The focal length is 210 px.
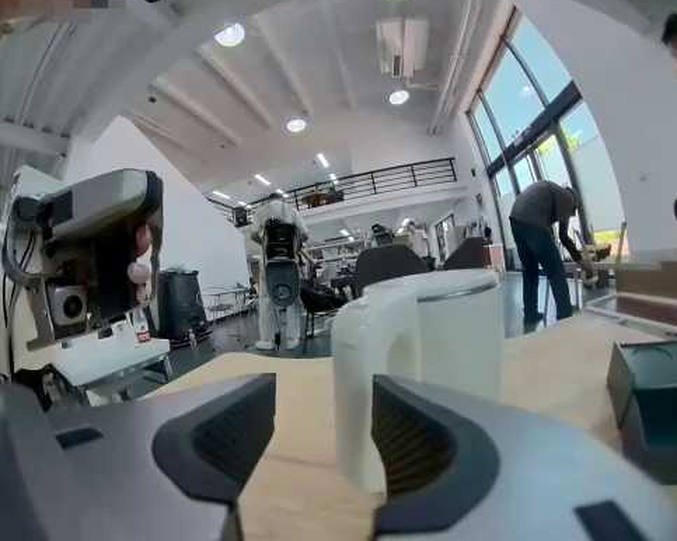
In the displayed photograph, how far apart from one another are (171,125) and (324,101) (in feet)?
14.862

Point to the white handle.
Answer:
[355,374]

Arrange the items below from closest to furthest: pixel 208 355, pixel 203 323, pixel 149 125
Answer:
pixel 208 355
pixel 203 323
pixel 149 125

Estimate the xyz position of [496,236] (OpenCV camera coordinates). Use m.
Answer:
(3.745, -0.803, 4.413)

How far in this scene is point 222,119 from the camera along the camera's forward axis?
494.5 cm

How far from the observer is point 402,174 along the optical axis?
5.875m

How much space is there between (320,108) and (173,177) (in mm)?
4836

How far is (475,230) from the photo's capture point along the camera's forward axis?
4.573 m

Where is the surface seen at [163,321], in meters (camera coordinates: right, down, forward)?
(-2.513, 0.748, 2.427)

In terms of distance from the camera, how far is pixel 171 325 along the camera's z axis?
239.0cm

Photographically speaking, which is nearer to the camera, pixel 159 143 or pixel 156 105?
pixel 156 105

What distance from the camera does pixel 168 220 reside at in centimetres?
271.5

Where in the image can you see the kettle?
[453, 349]

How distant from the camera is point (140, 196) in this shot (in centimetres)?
8.6

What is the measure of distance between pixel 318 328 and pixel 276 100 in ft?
20.560

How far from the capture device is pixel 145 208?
91mm

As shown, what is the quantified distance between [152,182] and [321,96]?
7.007 meters

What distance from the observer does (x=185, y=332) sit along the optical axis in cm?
248.7

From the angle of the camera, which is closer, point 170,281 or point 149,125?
point 170,281
